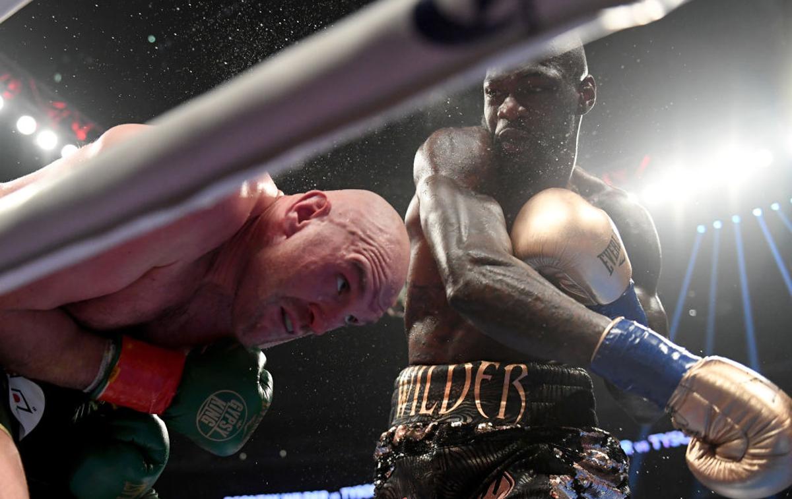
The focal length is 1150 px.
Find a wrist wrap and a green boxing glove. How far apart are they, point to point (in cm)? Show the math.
Wrist wrap: pixel (641, 360), depth ≈ 192.6 cm
Green boxing glove: pixel (191, 388), depth ≈ 175.8 cm
Offset across the image ≈ 72.3 cm
Depth offset = 192.6 − 175.8 = 16.8 cm
Straight-line distance = √(offset across the image² + depth offset²) = √(72.3² + 16.8²) = 74.2 cm
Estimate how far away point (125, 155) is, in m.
1.085
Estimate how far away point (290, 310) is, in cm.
172.7
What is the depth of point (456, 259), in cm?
207.9
